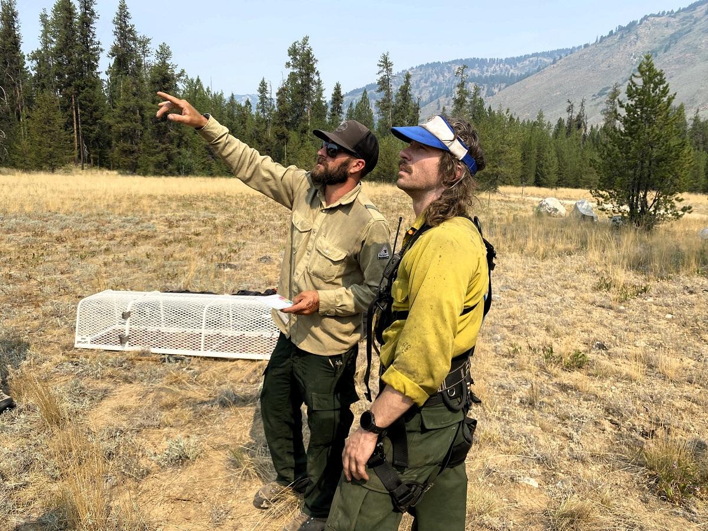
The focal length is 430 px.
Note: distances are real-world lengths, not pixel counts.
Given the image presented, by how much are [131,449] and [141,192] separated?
20.0 meters

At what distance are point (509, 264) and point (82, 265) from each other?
349 inches

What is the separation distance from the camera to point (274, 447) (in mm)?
2754

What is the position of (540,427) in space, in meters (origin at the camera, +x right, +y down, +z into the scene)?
(1.62, 1.41, 3.76)

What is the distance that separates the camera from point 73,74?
3959cm

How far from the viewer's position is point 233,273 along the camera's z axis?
27.5ft

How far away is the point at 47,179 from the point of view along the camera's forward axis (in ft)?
79.9

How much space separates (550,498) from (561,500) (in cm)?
7

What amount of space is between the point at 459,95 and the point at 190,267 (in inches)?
1793

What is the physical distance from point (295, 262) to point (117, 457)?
209 centimetres

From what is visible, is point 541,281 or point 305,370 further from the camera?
point 541,281

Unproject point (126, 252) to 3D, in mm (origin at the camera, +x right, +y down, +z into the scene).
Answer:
(-5145, -287, 9789)

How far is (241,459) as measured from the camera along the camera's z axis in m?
3.21

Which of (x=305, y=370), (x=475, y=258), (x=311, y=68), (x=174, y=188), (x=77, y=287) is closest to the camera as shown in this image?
(x=475, y=258)

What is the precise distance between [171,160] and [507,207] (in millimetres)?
28554

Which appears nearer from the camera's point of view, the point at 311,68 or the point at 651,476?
the point at 651,476

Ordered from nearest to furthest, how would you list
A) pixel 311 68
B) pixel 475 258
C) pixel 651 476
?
pixel 475 258
pixel 651 476
pixel 311 68

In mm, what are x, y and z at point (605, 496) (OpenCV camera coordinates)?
(1663, 1526, 2859)

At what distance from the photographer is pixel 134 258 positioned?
928 cm

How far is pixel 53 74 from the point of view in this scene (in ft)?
130

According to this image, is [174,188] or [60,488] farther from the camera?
[174,188]

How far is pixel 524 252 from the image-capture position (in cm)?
1059

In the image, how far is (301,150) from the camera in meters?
36.7
